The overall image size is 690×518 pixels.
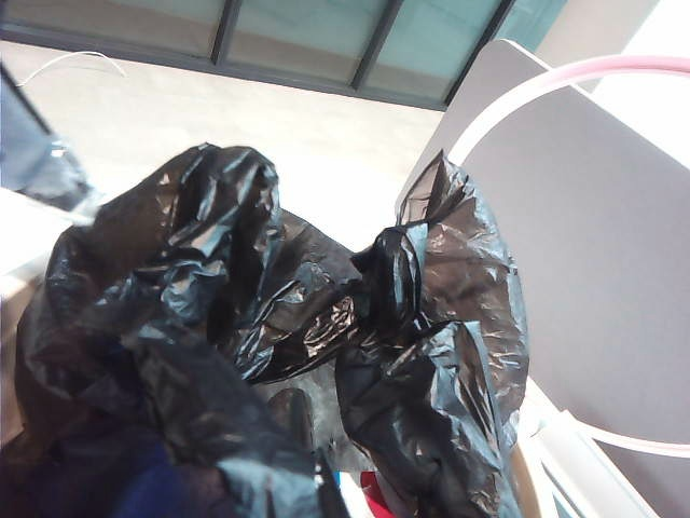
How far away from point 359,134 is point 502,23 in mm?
1640

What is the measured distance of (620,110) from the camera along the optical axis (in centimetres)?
167.3

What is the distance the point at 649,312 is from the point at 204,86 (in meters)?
2.657

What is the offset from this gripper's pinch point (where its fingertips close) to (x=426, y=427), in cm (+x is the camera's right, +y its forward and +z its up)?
(3.2, 5.6, -1.5)

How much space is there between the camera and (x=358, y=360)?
172 millimetres

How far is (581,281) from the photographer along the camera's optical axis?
0.612 meters

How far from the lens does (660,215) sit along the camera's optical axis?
53.7cm

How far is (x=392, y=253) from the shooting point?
0.175 m

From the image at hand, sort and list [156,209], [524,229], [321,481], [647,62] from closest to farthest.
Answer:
[321,481], [156,209], [647,62], [524,229]

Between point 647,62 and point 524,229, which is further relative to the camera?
point 524,229

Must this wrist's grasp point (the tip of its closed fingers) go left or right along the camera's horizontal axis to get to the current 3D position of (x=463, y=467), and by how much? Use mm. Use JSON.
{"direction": "right", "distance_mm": 43}

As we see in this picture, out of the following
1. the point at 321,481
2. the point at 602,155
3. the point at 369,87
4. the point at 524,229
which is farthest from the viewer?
the point at 369,87

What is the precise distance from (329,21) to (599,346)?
2.980 meters

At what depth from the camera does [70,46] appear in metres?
2.421

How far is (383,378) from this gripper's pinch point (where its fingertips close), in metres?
0.067

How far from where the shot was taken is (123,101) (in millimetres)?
2291

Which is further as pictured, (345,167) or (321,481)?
(345,167)

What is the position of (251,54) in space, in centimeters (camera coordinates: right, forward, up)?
(-59.5, 294.9, 121.5)

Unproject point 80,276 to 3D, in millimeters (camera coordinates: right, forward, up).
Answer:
(-81, 147, -6)

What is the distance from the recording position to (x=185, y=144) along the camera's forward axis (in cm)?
225.6

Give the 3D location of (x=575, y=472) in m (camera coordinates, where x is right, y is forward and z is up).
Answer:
(0.274, 0.603, -0.262)

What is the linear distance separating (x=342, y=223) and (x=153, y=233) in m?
2.123

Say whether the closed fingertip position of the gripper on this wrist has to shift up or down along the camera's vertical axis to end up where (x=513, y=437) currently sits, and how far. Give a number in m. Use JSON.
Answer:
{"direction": "down", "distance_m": 0.044}

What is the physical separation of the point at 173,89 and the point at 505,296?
2.728 metres

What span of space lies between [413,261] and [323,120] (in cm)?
301.1

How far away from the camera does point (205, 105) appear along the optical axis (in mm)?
2591
